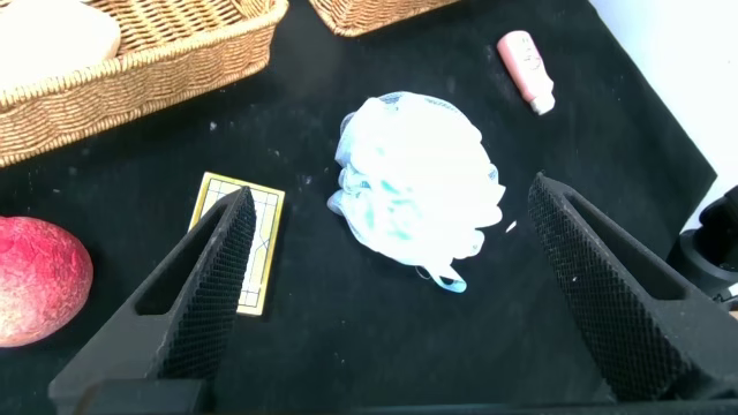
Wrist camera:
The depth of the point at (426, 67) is 44.1 cm.
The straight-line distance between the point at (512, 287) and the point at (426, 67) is 26.7 cm.
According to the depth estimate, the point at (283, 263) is 30.0 cm from the camera.
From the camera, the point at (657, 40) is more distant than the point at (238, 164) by 32.4 cm.
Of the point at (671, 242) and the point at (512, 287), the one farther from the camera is the point at (671, 242).
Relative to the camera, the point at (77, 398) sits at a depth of 6.2 cm.
